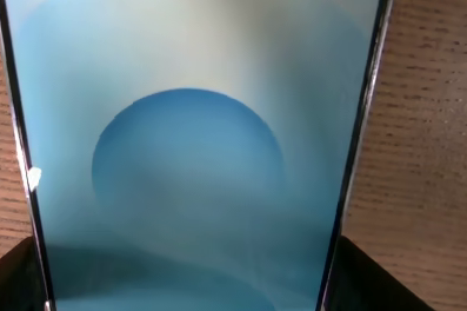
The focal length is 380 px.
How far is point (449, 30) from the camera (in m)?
0.08
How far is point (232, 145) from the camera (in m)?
0.07
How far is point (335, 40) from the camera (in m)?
0.07
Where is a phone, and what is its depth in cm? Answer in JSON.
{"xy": [191, 46], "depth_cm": 6.5}
